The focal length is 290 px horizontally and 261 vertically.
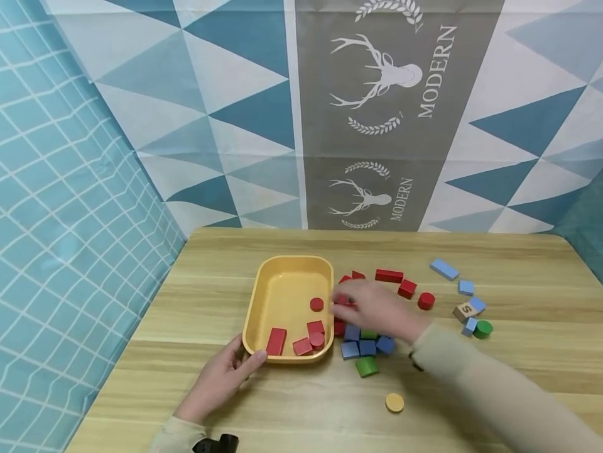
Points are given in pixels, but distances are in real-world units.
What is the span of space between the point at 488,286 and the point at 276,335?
0.47 m

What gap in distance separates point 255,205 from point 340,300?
37.7 centimetres

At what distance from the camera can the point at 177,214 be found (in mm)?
797

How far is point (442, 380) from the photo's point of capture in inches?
15.02

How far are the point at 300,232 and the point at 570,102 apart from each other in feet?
2.05

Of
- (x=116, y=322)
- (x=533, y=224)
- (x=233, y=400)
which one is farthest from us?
(x=533, y=224)

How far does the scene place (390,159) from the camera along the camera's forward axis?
0.61 meters

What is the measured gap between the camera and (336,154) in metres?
0.62

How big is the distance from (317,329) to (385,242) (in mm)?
312

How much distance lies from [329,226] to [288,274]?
0.694ft

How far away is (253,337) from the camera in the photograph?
0.57 metres

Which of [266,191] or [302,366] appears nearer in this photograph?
[302,366]

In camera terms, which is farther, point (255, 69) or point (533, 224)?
point (533, 224)

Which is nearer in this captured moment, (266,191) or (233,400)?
(233,400)

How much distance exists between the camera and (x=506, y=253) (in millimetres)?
698

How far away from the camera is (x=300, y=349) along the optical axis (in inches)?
21.22

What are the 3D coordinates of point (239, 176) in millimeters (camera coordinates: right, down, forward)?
(-145, -129, 694)

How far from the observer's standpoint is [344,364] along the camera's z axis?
0.54 metres

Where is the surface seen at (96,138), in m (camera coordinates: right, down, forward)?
(-0.368, -0.176, 0.548)

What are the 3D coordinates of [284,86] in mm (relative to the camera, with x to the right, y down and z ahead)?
(-29, -277, 521)

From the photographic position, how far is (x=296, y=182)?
688 millimetres

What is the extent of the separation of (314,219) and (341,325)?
315mm

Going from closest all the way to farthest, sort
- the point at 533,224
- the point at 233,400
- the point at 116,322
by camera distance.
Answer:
the point at 233,400, the point at 116,322, the point at 533,224
